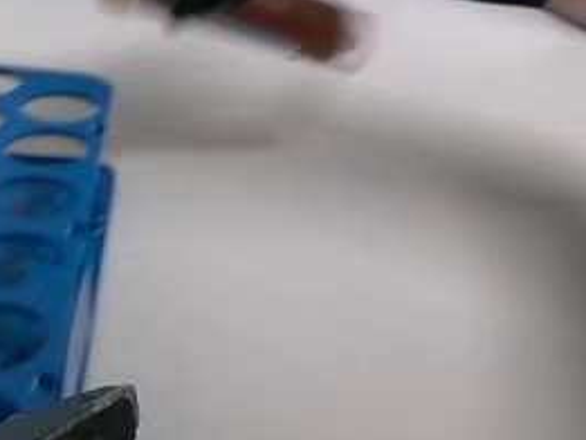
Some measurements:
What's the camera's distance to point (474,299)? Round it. 32cm
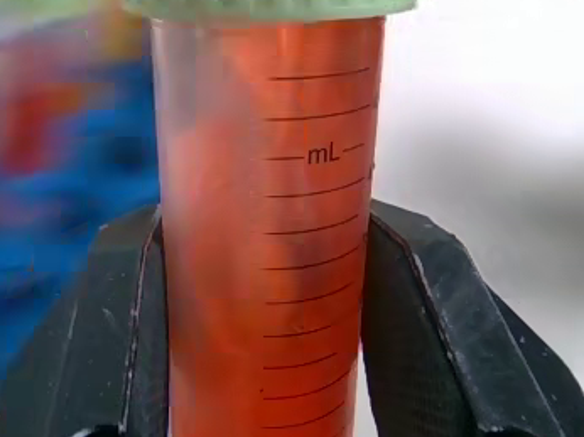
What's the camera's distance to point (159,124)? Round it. 8cm
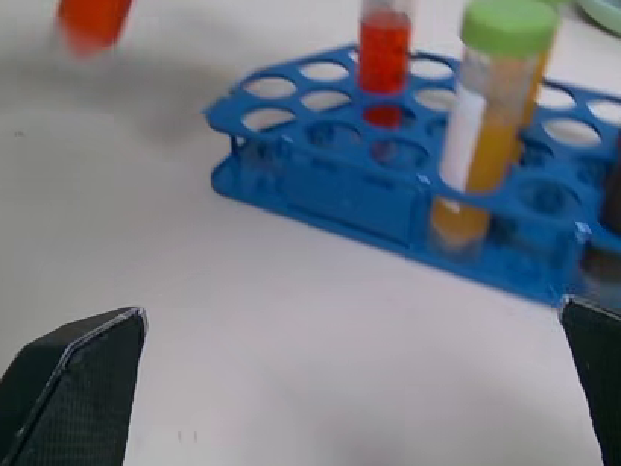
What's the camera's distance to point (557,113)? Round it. 32cm
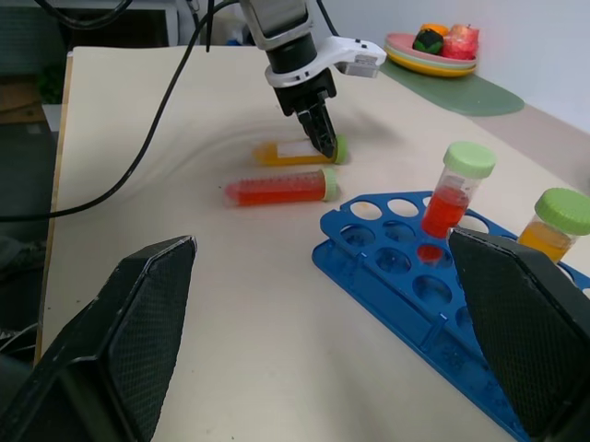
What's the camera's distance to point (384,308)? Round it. 27cm
